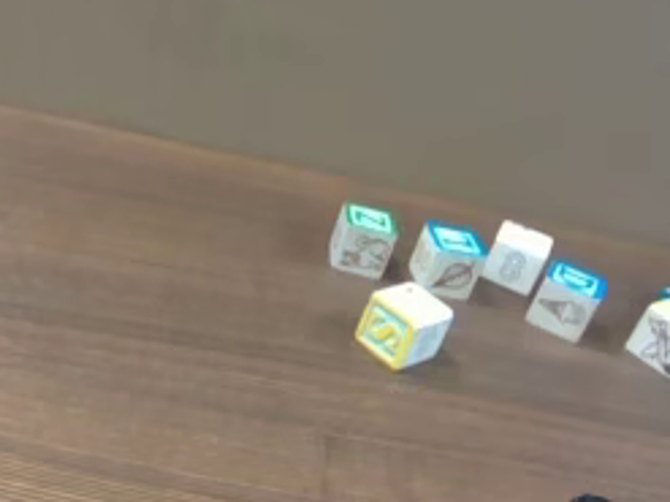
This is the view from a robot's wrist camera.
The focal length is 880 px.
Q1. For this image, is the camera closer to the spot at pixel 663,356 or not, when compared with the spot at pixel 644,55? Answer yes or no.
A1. Yes.

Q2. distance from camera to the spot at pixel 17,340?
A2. That's 14.8 inches.

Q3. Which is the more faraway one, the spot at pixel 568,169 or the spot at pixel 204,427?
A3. The spot at pixel 568,169.

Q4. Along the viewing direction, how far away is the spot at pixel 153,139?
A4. 23.8 inches.

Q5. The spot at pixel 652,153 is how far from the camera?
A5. Close to 26.3 inches.

